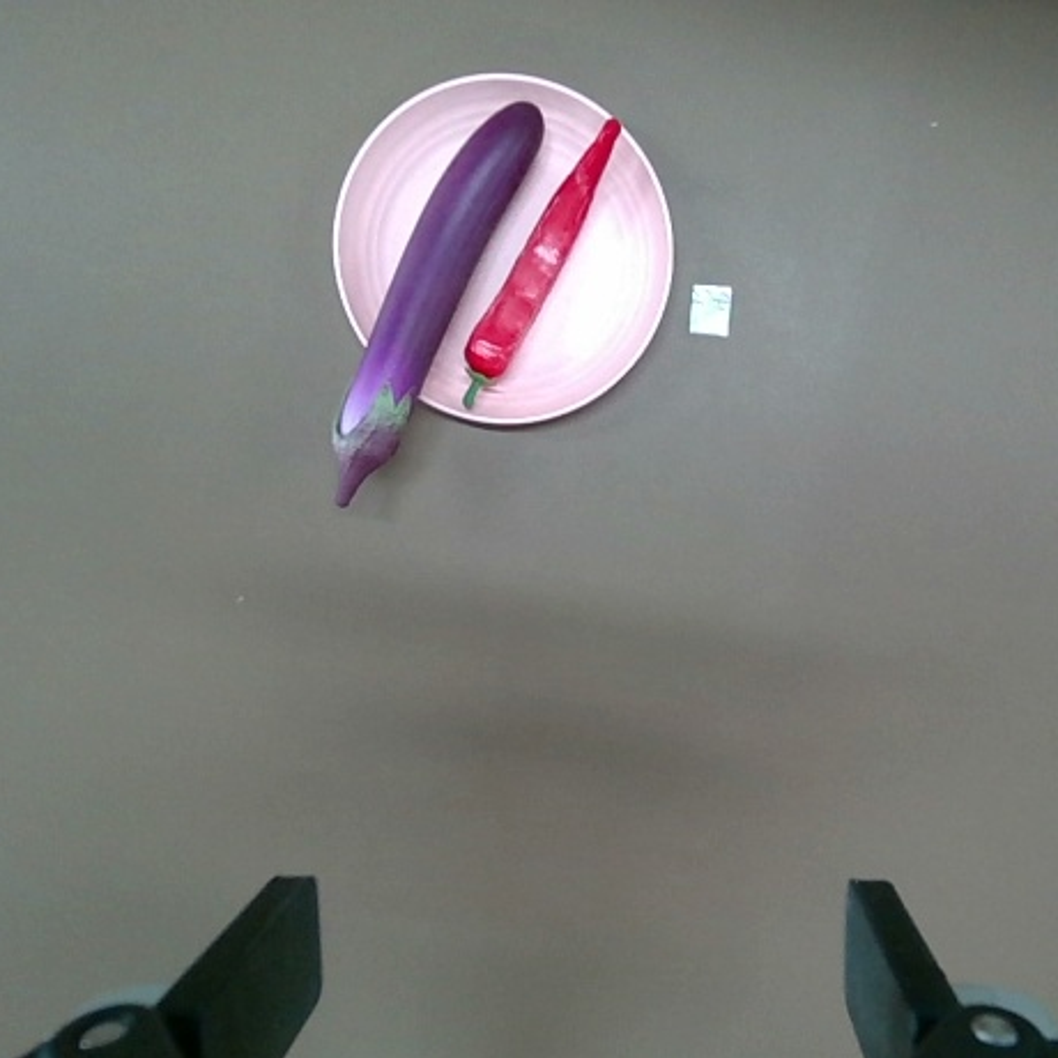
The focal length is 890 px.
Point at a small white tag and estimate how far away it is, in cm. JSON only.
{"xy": [711, 309], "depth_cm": 54.9}
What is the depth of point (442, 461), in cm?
55.8
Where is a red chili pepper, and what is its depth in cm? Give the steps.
Location: (543, 256)
Opposite edges: (465, 393), (618, 126)
Apparent span = √((618 − 465)² + (393 − 126)²) = 308 px
True span ≈ 17.6 cm
Distance = focal length × true span ÷ apparent span = 890 × 17.6 ÷ 308 = 50.9 cm
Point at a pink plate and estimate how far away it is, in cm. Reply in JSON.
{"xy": [624, 311], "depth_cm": 53.9}
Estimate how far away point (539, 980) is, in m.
0.607
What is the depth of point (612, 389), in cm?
55.4
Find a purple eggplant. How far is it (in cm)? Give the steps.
Location: (435, 263)
Opposite edges: (340, 472), (519, 101)
Apparent span = √((519 − 340)² + (472 − 101)²) = 412 px
True span ≈ 23.6 cm
Distance = focal length × true span ÷ apparent span = 890 × 23.6 ÷ 412 = 51.0 cm
